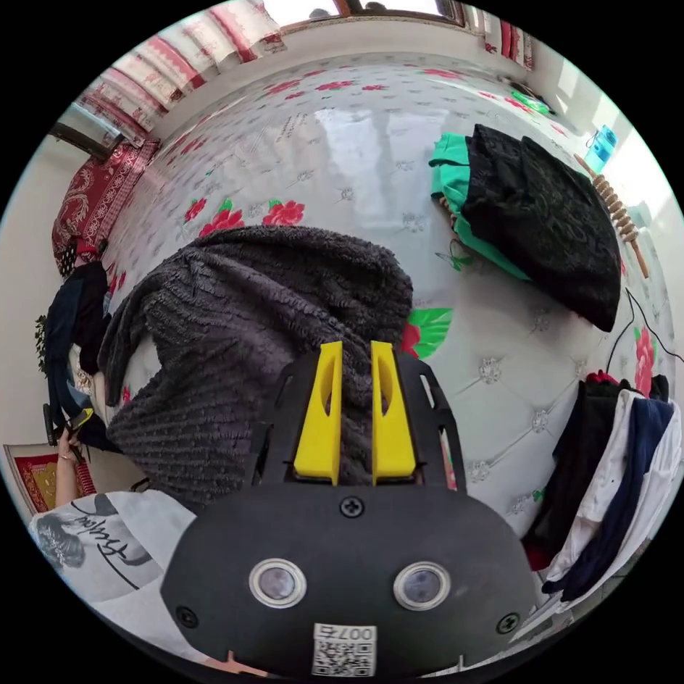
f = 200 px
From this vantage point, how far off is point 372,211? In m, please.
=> 0.297 metres.
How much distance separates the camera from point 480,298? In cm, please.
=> 24.3 centimetres.
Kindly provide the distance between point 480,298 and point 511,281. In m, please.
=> 0.068 metres.
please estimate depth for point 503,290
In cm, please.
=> 23.6 centimetres.
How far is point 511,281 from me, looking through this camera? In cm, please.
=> 23.4 centimetres.
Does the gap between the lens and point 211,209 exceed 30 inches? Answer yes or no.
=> No.
